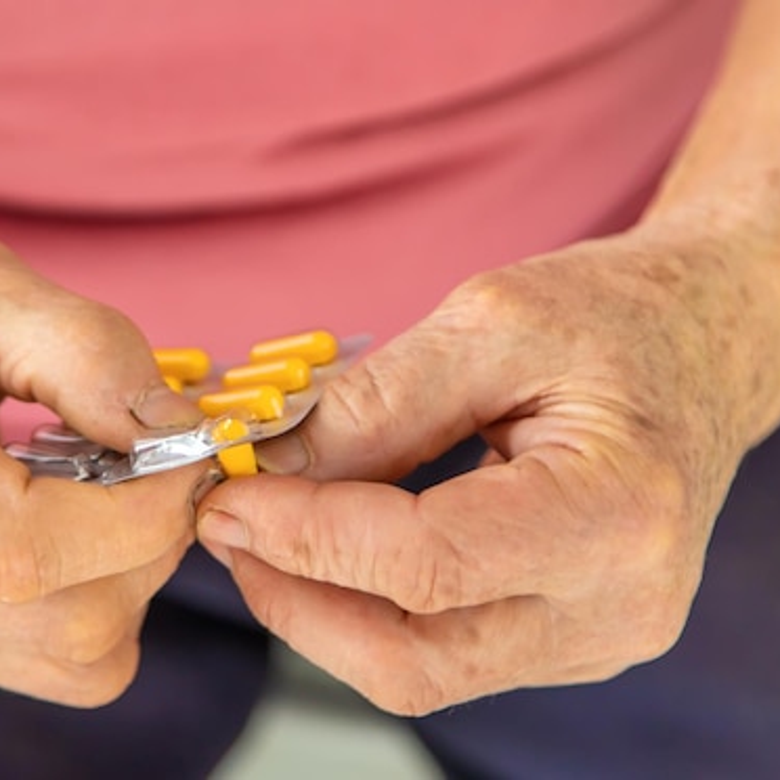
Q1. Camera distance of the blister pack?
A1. Roughly 46.3 cm.

